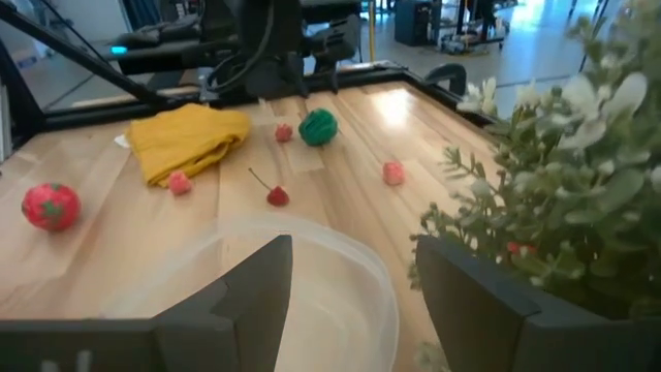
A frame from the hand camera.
the bushy potted plant offset from gripper (L/R) - 6.0 centimetres right
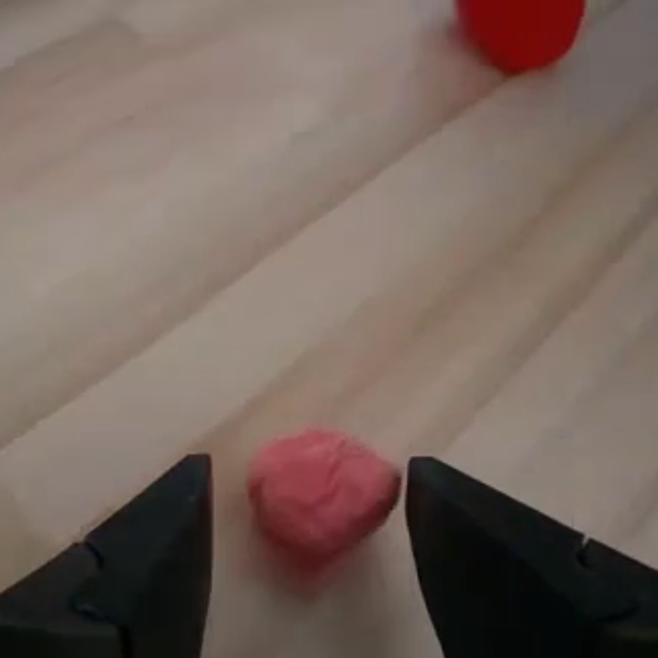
the red toy fruit @ (539, 38) offset from gripper (L/R) - 7.2 centimetres right
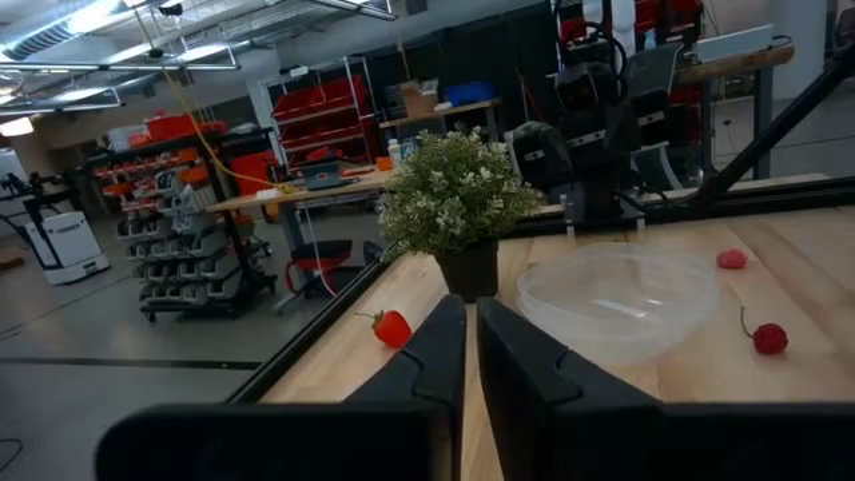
the red toy fruit @ (390, 326) offset from gripper (L/R) - 5.7 centimetres left
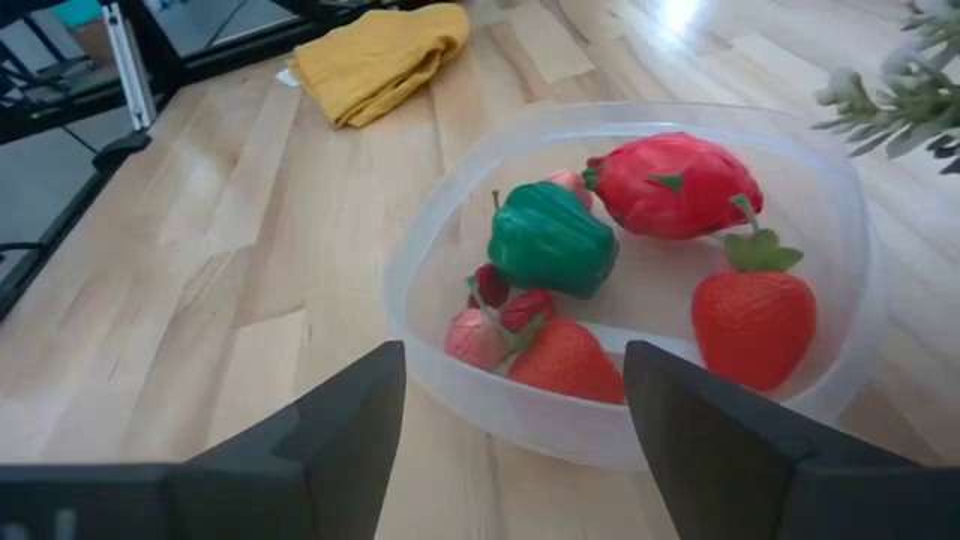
the red strawberry @ (531, 305) offset from gripper (L/R) - 1.1 centimetres right
